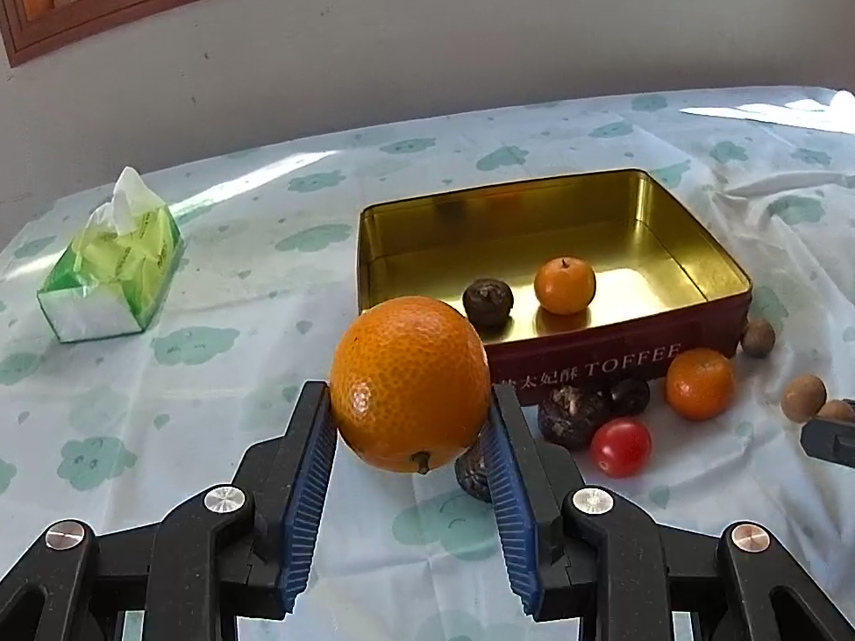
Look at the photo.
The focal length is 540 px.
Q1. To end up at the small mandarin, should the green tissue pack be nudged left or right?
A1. right

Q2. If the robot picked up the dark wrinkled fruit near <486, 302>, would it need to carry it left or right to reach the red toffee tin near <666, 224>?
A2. right

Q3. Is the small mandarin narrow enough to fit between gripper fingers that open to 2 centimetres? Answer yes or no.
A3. no

